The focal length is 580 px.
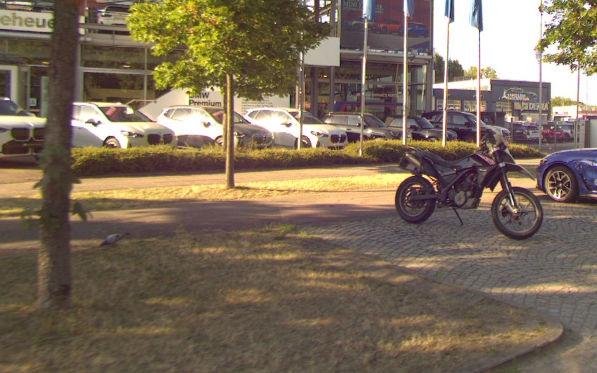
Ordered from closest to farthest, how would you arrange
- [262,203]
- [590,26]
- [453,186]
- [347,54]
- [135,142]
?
1. [453,186]
2. [262,203]
3. [135,142]
4. [590,26]
5. [347,54]

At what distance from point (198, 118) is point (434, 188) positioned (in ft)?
38.4

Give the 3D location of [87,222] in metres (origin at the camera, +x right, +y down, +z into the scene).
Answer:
(-2.61, 0.41, 7.93)

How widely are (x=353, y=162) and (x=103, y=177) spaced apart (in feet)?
22.2

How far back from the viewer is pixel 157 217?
8249mm

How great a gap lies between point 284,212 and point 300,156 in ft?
23.7

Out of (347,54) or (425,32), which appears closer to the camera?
(425,32)

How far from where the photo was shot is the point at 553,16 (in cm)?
1811

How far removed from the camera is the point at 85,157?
43.0 feet

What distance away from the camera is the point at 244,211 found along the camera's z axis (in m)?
8.75

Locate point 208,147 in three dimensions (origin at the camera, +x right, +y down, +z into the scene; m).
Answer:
(-2.28, -1.00, 15.73)

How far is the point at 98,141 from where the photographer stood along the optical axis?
1669cm

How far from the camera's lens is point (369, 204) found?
31.0ft

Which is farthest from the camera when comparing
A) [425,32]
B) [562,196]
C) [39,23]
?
[425,32]

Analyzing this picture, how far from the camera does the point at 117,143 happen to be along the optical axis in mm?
16306

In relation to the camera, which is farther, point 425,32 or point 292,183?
point 425,32

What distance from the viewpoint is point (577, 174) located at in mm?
10003

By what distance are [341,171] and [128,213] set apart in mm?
6963

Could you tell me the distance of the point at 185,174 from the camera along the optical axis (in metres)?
13.5

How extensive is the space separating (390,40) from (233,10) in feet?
61.5

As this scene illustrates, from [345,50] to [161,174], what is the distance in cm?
1530

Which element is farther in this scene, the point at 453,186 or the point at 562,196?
the point at 562,196

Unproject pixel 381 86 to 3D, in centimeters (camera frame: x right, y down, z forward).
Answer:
(537, -617, 3701)
